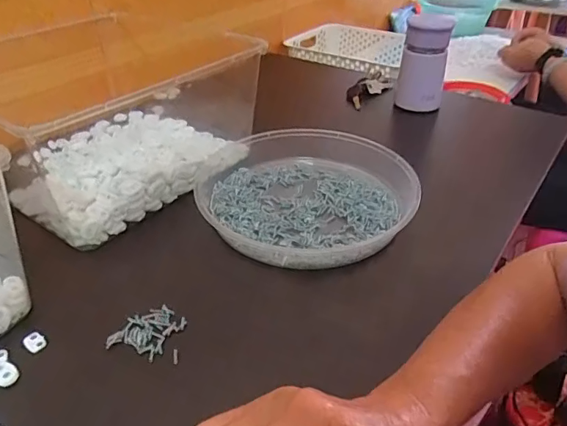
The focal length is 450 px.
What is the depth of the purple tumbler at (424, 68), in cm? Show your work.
Edge pixels: (433, 14), (415, 112)
Actual span ≈ 15.2 cm
Span in the image = sqrt((433 - 415)^2 + (112 - 14)^2) = 100 px
Distance = focal length * actual span / span in the image = 450 * 15.2 / 100 = 68.4 cm
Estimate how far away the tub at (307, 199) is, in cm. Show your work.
Edge pixels: (193, 195), (421, 195)
Actual span ≈ 25.2 cm
Span in the image = 421 - 193 = 228 px
Distance = focal length * actual span / span in the image = 450 * 25.2 / 228 = 49.7 cm
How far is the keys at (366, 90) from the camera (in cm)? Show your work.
Edge pixels: (348, 102), (386, 76)
Actual span ≈ 7.8 cm
Span in the image = sqrt((386 - 348)^2 + (102 - 76)^2) = 46 px
Distance = focal length * actual span / span in the image = 450 * 7.8 / 46 = 76.3 cm
